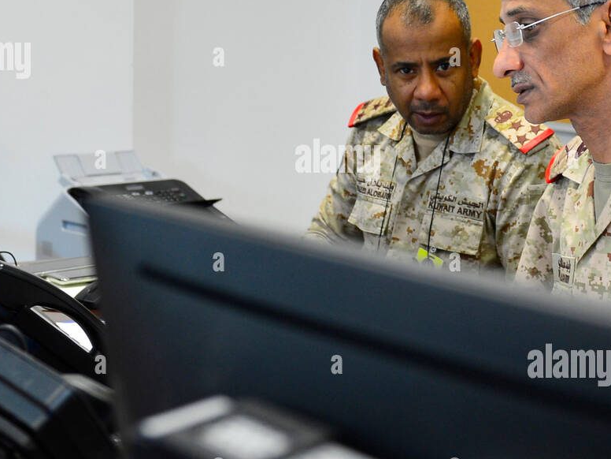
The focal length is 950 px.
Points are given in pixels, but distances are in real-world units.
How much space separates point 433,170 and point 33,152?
1.90 m

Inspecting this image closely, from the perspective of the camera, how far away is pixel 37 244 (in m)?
3.37

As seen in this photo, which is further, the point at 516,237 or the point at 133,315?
the point at 516,237

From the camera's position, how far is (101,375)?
136cm

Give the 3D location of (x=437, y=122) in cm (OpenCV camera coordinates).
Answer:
(31, -25, 223)

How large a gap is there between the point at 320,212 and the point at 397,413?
2.06 m

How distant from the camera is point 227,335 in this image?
1.83 ft

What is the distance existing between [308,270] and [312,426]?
0.31 feet

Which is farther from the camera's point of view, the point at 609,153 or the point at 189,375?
the point at 609,153

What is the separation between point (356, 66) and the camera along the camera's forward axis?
4.33m

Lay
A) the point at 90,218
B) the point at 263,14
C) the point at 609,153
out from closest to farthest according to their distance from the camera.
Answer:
the point at 90,218 → the point at 609,153 → the point at 263,14

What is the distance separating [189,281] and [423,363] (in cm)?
16

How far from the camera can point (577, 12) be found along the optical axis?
4.78 ft

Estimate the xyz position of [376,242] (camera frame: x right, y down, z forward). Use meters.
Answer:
(0.18, 0.03, 2.37)

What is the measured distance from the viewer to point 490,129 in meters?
2.25

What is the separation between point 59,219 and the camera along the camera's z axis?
3.26 metres

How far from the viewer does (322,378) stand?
522 millimetres

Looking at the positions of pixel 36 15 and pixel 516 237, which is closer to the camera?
pixel 516 237

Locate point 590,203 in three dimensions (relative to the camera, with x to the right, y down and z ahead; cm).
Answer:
(47, -4, 157)

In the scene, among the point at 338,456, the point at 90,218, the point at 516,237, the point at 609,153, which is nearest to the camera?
the point at 338,456

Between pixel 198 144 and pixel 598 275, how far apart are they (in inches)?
109

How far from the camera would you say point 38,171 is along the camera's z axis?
12.0 ft

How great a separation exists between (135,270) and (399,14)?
1668mm
